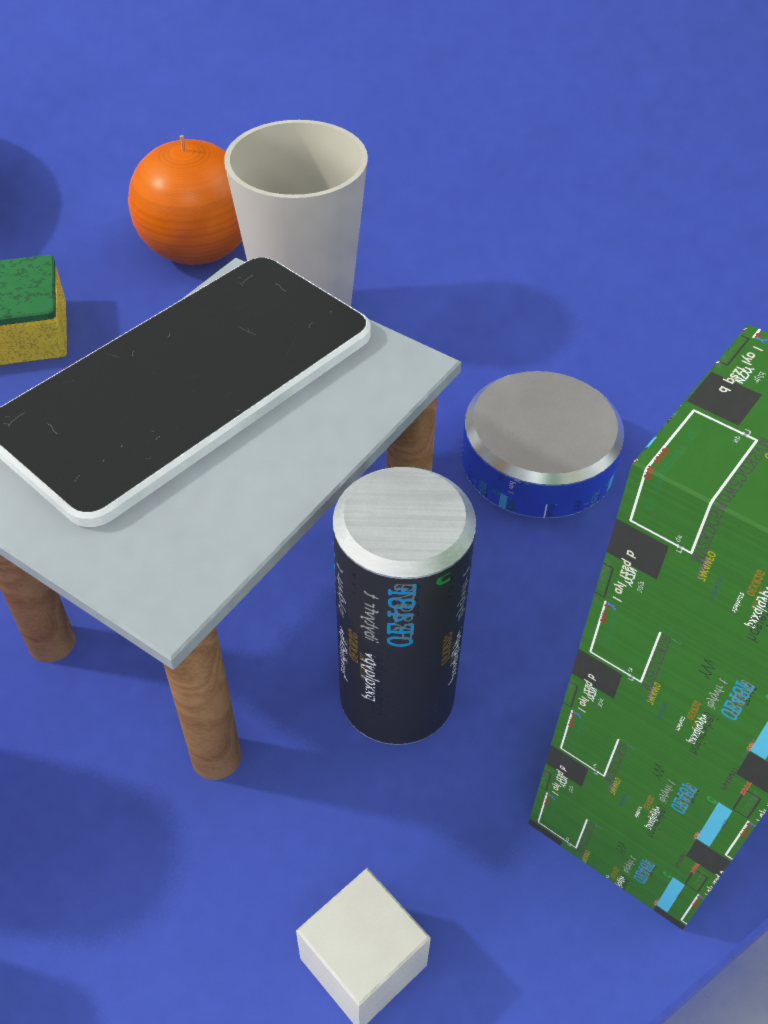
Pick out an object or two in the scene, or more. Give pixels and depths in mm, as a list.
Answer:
- phone (174,389): 431 mm
- box (675,657): 308 mm

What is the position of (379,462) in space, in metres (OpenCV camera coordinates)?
(-0.003, -0.028, 0.578)

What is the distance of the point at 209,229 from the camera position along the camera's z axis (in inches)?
25.45

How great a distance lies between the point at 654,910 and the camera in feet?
1.38

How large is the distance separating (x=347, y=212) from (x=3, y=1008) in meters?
0.41

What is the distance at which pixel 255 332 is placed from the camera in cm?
45.5

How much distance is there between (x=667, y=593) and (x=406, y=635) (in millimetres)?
127

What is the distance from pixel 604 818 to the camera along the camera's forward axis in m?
0.40

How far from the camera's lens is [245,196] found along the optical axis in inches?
21.82

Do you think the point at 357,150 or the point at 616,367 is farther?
the point at 616,367

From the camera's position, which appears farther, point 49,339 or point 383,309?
point 383,309

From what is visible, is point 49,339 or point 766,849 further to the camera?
point 49,339

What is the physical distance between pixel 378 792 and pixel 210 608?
5.27 inches

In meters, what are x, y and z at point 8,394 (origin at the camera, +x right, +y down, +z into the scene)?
(-0.221, -0.069, 0.609)

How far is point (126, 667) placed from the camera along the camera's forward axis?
49.1 cm

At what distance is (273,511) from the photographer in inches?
15.75

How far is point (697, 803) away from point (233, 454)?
0.22 meters

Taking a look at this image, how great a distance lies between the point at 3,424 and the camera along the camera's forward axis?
1.368 ft
